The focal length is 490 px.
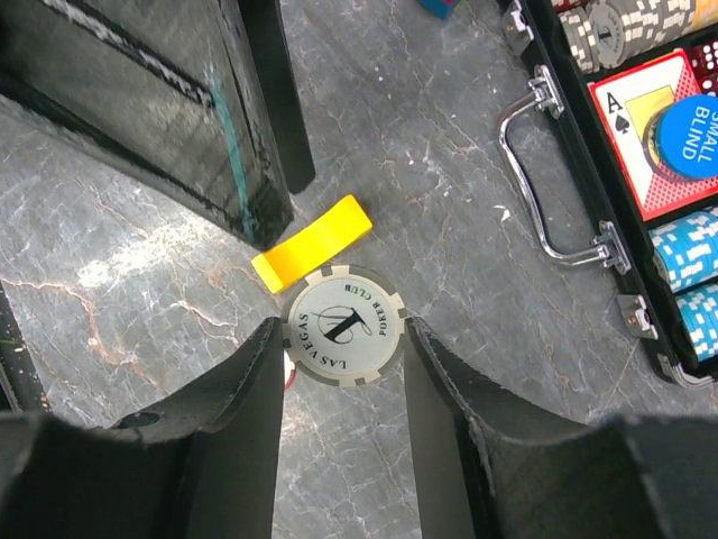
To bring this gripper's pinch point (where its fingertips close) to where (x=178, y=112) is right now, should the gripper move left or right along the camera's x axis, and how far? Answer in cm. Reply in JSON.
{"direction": "left", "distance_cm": 3.6}

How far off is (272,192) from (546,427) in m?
0.077

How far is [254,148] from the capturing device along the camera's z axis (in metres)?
0.111

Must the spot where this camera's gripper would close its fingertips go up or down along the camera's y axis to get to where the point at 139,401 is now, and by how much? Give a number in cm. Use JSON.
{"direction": "down", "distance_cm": 7.0}

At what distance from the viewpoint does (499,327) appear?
324mm

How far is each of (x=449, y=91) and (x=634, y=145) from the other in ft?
0.397

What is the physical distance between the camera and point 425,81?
33.0cm

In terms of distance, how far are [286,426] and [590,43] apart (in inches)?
11.92

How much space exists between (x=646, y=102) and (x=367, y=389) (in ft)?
0.827

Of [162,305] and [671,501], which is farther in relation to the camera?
[162,305]

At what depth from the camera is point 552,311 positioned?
325 mm

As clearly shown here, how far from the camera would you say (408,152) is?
1.076 feet

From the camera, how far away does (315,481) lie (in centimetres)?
31.9

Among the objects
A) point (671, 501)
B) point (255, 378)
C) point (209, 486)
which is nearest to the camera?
point (671, 501)

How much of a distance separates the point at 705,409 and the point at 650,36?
0.794 ft

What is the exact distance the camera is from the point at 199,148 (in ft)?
0.357

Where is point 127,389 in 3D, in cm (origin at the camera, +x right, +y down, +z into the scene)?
(-15.5, 8.0, 32.0)

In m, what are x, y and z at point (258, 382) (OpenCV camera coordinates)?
(-0.020, 0.022, 0.095)

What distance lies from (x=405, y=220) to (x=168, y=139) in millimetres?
231

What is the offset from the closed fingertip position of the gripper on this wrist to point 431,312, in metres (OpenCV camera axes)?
(0.052, 0.011, 0.175)

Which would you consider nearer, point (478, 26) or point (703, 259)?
point (703, 259)

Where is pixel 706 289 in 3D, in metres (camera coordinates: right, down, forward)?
(0.210, 0.012, 0.294)

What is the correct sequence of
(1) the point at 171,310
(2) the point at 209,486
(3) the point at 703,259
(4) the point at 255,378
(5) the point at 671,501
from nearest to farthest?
(5) the point at 671,501 → (2) the point at 209,486 → (4) the point at 255,378 → (3) the point at 703,259 → (1) the point at 171,310

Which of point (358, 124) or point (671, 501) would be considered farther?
point (358, 124)

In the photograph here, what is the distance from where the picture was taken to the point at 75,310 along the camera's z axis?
32.1 centimetres

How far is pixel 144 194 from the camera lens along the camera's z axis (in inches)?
12.78

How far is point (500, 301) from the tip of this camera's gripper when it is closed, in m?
0.201
